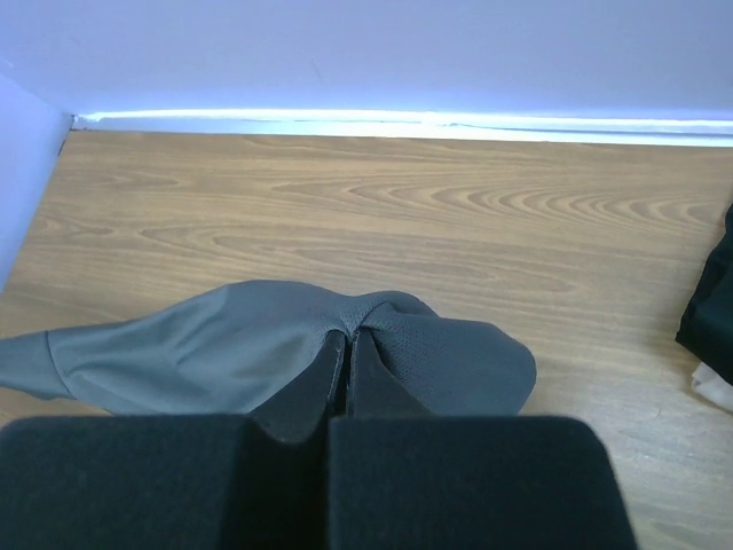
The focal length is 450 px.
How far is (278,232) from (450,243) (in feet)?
0.629

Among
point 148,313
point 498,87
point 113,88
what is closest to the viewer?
point 498,87

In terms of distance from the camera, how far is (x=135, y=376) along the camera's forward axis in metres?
0.342

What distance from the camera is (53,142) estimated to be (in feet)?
2.369

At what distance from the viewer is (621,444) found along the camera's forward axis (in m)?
0.332

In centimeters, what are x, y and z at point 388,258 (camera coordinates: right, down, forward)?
(1.9, -1.9, 44.2)

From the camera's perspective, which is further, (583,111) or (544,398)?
(583,111)

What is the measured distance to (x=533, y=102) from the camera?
0.420 m

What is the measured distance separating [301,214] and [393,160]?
115 millimetres

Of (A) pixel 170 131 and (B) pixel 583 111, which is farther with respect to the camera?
(A) pixel 170 131

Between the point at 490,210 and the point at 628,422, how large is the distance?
0.683ft

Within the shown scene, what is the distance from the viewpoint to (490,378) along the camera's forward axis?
16.2cm

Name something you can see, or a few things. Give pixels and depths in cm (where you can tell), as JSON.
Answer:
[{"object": "cloth", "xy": [263, 344]}, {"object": "black shirt", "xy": [716, 304], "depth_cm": 27.4}]

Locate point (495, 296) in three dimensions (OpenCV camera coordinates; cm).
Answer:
(11.1, 1.6, 39.6)

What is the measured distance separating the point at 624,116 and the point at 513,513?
457mm

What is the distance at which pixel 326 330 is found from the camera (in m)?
0.144

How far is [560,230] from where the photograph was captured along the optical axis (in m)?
0.392

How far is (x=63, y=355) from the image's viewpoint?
1.177ft
